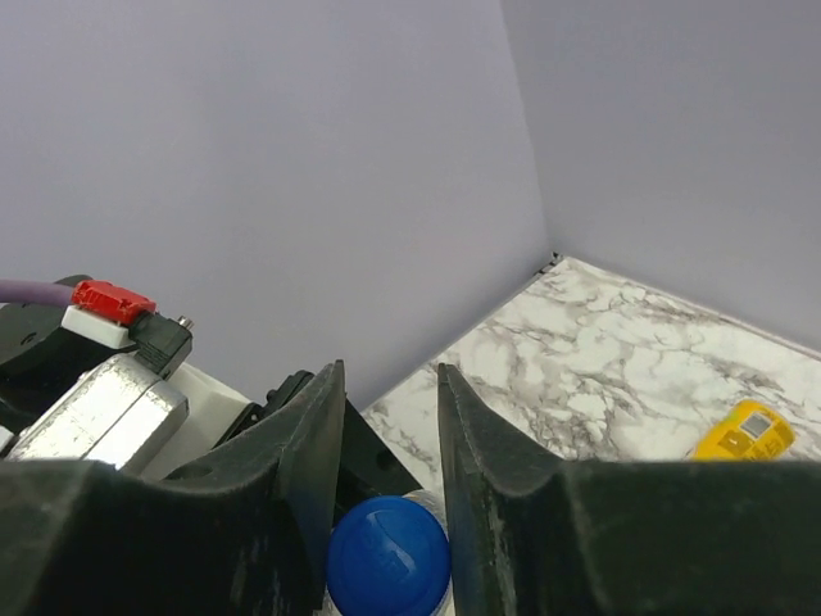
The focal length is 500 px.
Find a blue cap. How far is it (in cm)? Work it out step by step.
Pixel: (389, 552)
Endpoints: (327, 556), (449, 556)
Size in pixels = 449 - 327 = 122 px
Real size ≈ 2.7 cm
Distance from the camera = focal length × real size / size in pixels = 500 × 2.7 / 122 = 11.1 cm
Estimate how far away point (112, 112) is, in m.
0.533
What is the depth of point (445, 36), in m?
0.723
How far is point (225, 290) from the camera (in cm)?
67.7
